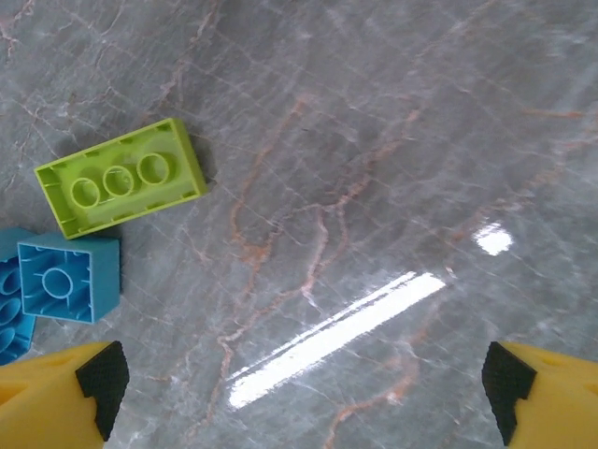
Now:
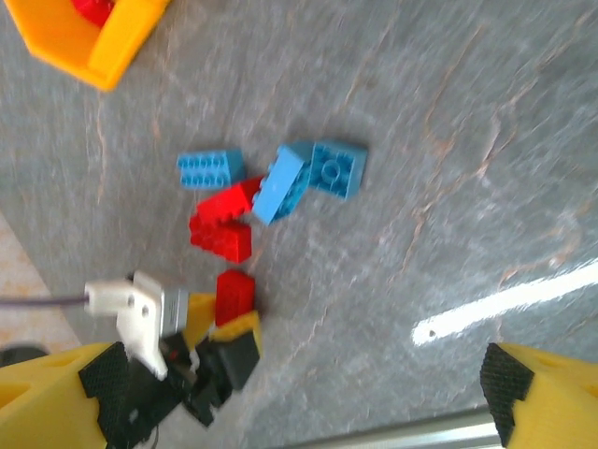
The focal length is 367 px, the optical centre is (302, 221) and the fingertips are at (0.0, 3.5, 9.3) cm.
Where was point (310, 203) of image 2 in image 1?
[56, 326]
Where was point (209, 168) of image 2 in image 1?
out of view
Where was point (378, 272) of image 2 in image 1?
[173, 423]
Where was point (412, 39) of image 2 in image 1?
[208, 104]
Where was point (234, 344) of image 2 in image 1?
out of view
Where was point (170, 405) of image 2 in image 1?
out of view
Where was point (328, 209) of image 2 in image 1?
[88, 334]
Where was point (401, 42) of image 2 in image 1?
[192, 106]
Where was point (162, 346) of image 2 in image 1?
out of view
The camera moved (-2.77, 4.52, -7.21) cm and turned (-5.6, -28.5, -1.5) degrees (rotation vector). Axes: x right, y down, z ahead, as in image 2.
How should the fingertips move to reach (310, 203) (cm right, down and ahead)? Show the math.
Same point in image 1: (56, 326)
Lens distortion: small
With the camera's turn undone = (56, 326) rotated by (5.6, 28.5, 1.5) degrees = (268, 270)
Parallax in y = 270 − 203 = 67 px
Pixels from centre = 270 − 221 = 49 px
Depth = (focal length × move down − pixels from centre × move ahead) / parallax = (367 × 4.52 − 49 × (-7.21)) / 67 = (1658.84 − (-353.29)) / 67 = 2012.13 / 67 = 30.0 cm
Right of the camera = (x − centre x) × depth / focal length = (310 − 302) × 30.0 / 367 = 0.7 cm
Down from the camera = (y − centre y) × depth / focal length = (203 − 221) × 30.0 / 367 = -1.5 cm
From the fingertips = (right, down, depth) − fingertips = (0.7, -1.5, 30.0) − (0.0, 3.5, 9.3) = (0.7, -5.0, 20.7) cm
Between the fingers? no
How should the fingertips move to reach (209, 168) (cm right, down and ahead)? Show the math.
Same point in image 1: out of view, so can't triangulate
Depth by eye ≈ 31.9 cm
Right of the camera = (x − centre x) × depth / focal length = (209 − 302) × 31.9 / 367 = -8.1 cm
Down from the camera = (y − centre y) × depth / focal length = (168 − 221) × 31.9 / 367 = -4.6 cm
From the fingertips = (right, down, depth) − fingertips = (-8.1, -4.6, 31.9) − (0.0, 3.5, 9.3) = (-8.1, -8.1, 22.6) cm
Between the fingers? no
